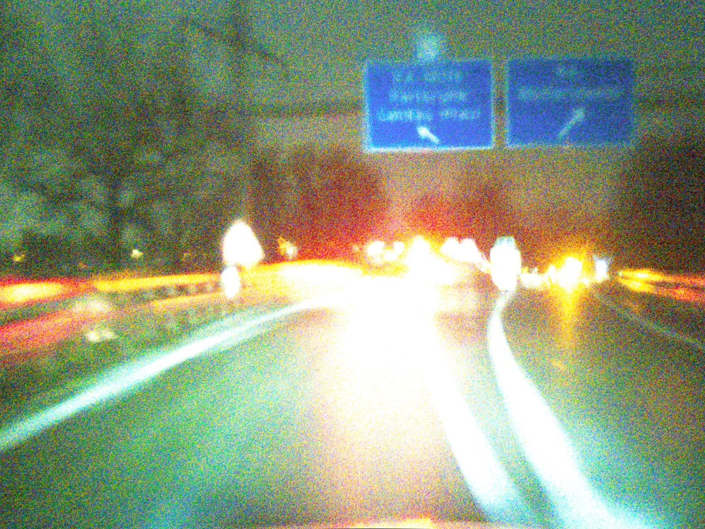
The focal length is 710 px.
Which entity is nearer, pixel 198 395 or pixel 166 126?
pixel 198 395

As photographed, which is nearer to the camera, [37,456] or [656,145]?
[37,456]

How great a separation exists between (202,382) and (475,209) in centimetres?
1730

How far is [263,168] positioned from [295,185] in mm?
4798

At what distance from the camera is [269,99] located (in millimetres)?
25068

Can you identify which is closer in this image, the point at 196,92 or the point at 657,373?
the point at 657,373

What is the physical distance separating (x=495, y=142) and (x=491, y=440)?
764 inches

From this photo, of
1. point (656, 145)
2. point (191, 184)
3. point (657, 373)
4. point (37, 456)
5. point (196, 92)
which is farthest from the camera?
point (191, 184)

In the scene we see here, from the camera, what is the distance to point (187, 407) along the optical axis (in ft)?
24.5

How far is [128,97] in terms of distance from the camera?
72.2 ft

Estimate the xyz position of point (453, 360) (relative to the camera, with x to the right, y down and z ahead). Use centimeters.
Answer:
(160, 145, 1120)

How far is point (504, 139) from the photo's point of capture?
24.5 meters

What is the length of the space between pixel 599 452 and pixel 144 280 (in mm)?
8995

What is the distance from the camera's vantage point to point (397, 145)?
81.2ft

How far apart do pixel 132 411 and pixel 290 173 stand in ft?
60.2

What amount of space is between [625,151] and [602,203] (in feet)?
6.13

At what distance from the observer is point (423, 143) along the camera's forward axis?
24.6 meters

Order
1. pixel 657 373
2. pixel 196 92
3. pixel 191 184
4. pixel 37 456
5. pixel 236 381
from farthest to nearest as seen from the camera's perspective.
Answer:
pixel 191 184, pixel 196 92, pixel 657 373, pixel 236 381, pixel 37 456

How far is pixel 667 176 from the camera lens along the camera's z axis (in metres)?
24.1

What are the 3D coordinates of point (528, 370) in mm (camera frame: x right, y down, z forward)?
(2569, 1465, 10331)

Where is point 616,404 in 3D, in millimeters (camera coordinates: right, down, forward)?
(3009, 1519, 8034)

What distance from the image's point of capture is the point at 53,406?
7439mm

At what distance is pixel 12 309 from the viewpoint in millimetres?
8220
